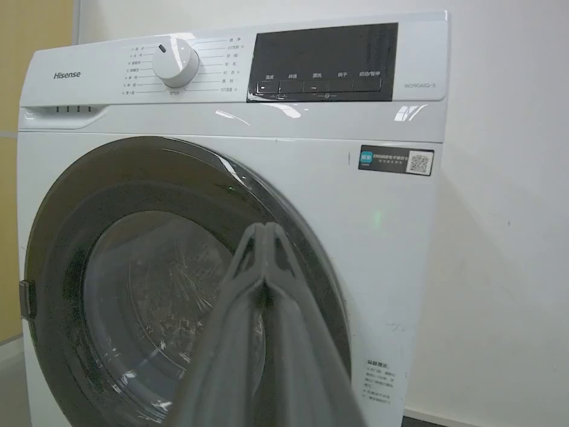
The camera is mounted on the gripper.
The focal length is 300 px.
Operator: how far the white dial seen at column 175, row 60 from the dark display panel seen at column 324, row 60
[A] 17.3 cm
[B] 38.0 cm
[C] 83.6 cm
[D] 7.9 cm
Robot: A
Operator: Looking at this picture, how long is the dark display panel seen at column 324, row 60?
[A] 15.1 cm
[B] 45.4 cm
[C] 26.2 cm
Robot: A
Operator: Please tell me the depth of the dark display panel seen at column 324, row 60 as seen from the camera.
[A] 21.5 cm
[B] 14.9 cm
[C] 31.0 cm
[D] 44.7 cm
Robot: C
